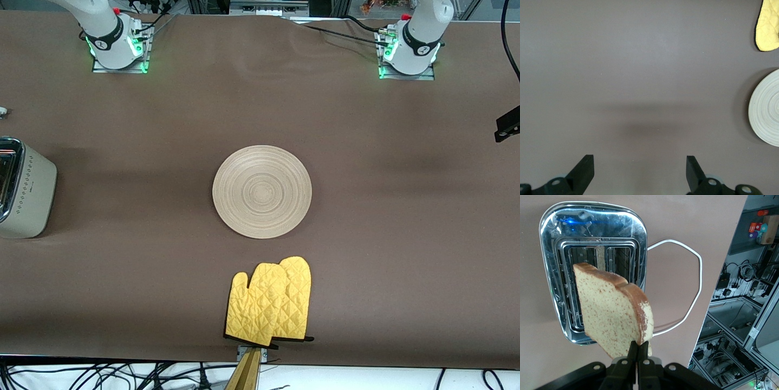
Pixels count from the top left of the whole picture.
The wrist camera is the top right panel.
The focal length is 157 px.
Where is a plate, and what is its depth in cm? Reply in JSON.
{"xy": [767, 110], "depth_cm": 57.0}
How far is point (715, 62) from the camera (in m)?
0.553
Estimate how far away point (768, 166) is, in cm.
62.2
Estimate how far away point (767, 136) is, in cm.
58.7
